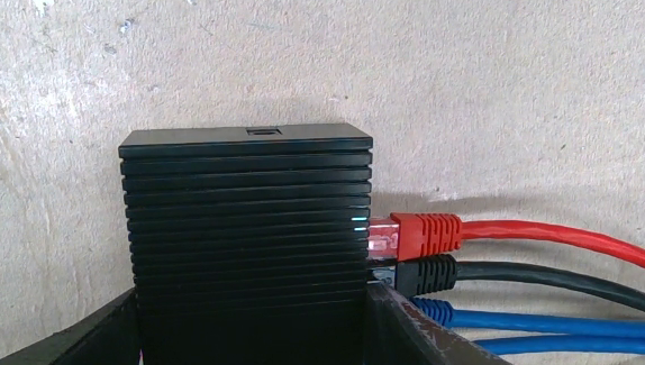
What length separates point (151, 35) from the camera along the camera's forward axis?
0.14 meters

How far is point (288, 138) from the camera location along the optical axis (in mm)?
124

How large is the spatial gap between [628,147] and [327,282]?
12.2cm

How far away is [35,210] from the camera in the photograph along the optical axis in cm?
13.9

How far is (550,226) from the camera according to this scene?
0.16 m

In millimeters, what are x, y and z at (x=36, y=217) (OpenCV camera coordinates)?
(-87, 10, 139)

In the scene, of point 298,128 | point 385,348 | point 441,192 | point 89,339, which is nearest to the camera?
point 89,339

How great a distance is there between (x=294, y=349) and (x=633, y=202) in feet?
0.45

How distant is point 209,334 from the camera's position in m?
0.13

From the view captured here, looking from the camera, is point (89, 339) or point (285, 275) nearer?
point (89, 339)

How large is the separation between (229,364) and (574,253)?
5.20 inches

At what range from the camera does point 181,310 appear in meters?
0.13

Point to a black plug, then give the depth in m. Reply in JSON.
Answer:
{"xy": [428, 272], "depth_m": 0.151}

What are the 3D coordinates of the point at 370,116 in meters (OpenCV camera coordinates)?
(0.015, -0.021, 0.156)

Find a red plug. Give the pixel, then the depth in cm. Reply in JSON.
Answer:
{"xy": [414, 233], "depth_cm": 14.7}

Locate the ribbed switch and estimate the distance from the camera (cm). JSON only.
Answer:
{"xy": [248, 210], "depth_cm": 12.5}

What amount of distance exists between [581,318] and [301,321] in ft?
0.37

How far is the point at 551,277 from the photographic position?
17.0 cm

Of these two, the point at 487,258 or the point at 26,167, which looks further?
the point at 487,258

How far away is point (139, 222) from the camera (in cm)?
12.0
